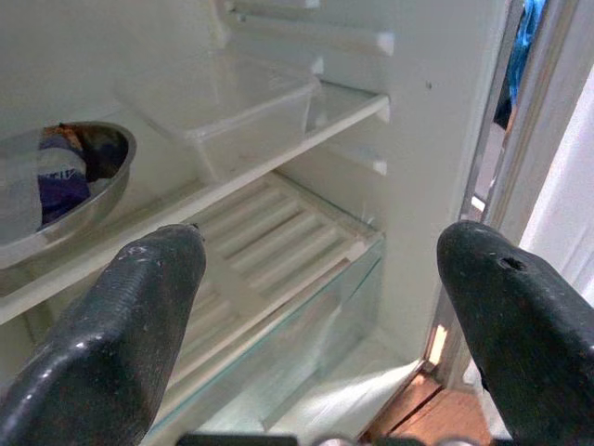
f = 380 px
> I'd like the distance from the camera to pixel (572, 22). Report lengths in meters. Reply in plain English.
In this image, the depth of pixel (572, 22) is roughly 0.227 meters.
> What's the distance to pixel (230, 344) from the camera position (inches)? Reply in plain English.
Pixel (230, 344) appears at a camera distance of 14.8 inches.
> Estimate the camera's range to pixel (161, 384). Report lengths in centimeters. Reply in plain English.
The depth of pixel (161, 384) is 7.9 centimeters.
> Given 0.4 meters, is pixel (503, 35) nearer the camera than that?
Yes
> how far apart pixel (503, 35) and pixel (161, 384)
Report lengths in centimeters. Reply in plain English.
The distance from pixel (503, 35) to pixel (161, 384) is 29.4 centimeters.
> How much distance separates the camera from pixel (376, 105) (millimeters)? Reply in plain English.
The z-distance from the camera to pixel (376, 105) is 342 millimeters.
